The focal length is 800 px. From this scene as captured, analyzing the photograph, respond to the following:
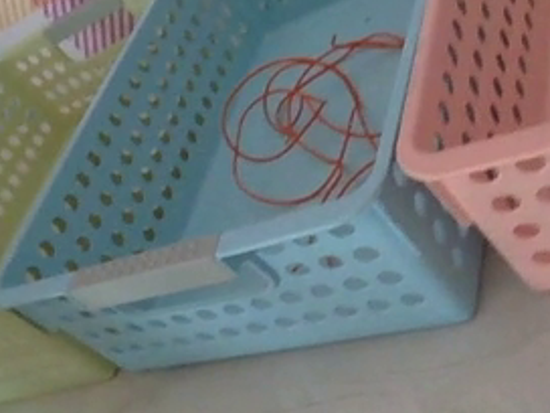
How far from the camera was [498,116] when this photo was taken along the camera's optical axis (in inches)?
11.66

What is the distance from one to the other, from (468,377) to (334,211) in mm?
84

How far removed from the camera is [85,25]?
0.599m

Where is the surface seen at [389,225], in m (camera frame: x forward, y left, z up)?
(0.249, -0.036, -0.006)

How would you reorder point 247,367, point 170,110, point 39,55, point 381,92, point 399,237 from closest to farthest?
point 399,237 < point 247,367 < point 381,92 < point 170,110 < point 39,55

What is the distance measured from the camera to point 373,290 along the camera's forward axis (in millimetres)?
284

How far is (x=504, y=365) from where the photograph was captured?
26.9 cm

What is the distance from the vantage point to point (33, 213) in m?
0.386

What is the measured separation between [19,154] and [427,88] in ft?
1.482

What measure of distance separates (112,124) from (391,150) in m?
0.229

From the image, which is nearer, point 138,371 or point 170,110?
point 138,371

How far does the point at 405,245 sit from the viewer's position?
0.840 ft

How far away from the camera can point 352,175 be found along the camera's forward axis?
15.37 inches

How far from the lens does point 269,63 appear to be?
1.718 feet

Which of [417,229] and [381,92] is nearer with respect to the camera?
[417,229]

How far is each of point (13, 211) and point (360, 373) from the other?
0.388m

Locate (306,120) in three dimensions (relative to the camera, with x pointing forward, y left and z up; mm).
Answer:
(453, -19, 49)

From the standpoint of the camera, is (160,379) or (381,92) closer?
(160,379)

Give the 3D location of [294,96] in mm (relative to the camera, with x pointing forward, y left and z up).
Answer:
(475, -12, 65)

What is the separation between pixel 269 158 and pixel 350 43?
8.2 cm

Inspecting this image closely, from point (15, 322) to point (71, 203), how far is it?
0.067m

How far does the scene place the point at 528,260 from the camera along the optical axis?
25.9 centimetres

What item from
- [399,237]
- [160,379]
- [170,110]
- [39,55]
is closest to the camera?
[399,237]
